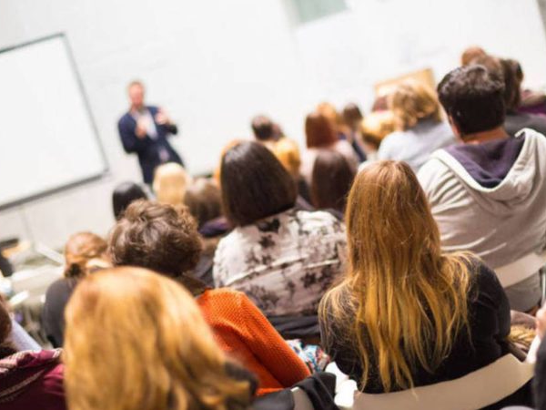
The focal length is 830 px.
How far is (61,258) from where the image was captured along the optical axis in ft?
24.7

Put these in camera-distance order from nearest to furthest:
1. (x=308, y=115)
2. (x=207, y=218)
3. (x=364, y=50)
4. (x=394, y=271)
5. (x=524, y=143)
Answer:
(x=394, y=271)
(x=524, y=143)
(x=207, y=218)
(x=308, y=115)
(x=364, y=50)

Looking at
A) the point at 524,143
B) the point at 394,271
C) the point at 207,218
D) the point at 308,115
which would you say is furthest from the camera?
the point at 308,115

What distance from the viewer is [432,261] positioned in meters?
2.11

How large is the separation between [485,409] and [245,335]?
2.23 ft

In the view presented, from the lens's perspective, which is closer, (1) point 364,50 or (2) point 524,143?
(2) point 524,143

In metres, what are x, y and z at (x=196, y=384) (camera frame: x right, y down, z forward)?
(-0.12, 0.28, 1.31)

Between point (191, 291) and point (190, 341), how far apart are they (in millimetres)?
1054

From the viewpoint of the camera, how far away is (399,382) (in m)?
2.09

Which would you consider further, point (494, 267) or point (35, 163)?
point (35, 163)

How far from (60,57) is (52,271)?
9.91 feet

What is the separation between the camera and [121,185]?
4206 millimetres

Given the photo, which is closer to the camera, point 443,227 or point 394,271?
point 394,271

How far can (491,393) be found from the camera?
83.4 inches

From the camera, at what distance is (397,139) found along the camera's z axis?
14.5 ft

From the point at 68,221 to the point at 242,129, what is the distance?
2048 mm

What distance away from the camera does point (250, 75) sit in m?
8.73

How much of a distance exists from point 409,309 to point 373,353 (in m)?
0.16

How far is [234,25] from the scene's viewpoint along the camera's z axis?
8.63 metres

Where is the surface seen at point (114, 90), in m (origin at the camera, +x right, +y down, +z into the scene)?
(-1.65, -1.19, 8.65)

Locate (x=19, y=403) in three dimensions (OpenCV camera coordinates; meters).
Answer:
(-0.69, 0.54, 2.28)

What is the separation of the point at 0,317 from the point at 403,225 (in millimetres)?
1143

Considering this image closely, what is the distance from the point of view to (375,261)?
2.13m
